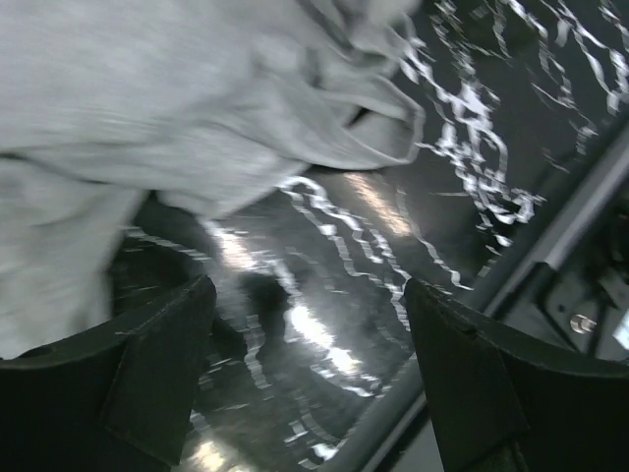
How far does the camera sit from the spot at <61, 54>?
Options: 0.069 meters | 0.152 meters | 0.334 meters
0.152 meters

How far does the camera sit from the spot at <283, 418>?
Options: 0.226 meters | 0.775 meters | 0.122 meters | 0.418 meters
0.226 meters

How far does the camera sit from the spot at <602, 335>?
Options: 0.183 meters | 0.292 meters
0.292 meters

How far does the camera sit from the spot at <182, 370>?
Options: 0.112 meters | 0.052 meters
0.112 meters

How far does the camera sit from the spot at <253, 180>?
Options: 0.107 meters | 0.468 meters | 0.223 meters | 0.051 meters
0.223 meters

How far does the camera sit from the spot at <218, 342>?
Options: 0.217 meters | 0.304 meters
0.217 meters

